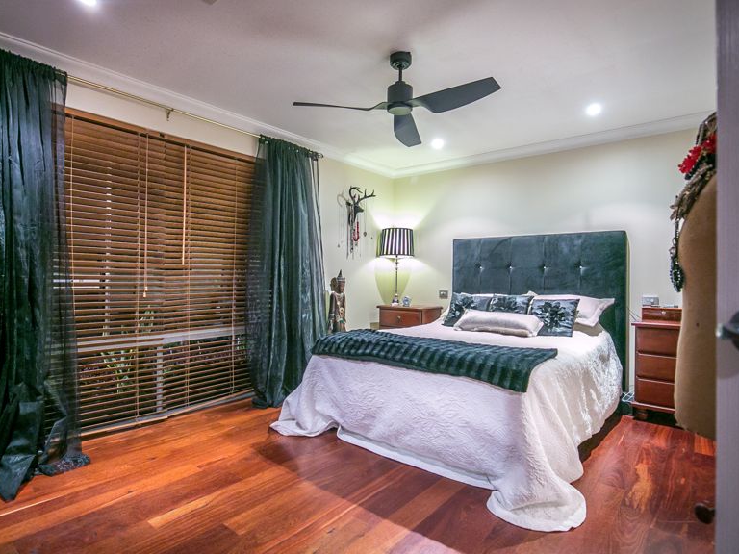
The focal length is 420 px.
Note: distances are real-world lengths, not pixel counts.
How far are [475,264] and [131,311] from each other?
330 cm

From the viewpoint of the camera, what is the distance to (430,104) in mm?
2616

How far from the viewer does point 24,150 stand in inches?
94.1

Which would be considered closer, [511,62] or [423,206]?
[511,62]

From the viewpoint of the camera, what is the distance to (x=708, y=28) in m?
2.32

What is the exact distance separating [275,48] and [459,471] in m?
2.72

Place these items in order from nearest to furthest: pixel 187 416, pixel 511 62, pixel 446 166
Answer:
pixel 511 62
pixel 187 416
pixel 446 166

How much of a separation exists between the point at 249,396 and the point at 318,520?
215cm

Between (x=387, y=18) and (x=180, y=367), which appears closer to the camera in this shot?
(x=387, y=18)

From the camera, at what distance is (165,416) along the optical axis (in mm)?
3218

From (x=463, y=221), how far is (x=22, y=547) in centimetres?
438

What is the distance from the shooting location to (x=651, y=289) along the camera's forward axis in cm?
371

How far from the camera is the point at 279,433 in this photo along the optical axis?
2976mm

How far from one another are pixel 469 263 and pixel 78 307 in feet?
11.8

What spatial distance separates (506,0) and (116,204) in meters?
2.77

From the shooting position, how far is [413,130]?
2911mm

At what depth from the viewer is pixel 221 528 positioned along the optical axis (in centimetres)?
184

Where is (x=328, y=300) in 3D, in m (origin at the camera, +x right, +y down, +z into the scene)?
(-0.45, 0.25, 4.51)

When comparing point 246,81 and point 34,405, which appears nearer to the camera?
point 34,405

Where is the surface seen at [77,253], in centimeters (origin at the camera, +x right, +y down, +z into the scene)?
(-196, -16, 275)

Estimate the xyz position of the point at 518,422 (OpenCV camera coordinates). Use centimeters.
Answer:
(72, 71, 204)

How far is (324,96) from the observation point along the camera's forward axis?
321cm

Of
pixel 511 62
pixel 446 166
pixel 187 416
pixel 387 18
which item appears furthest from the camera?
pixel 446 166
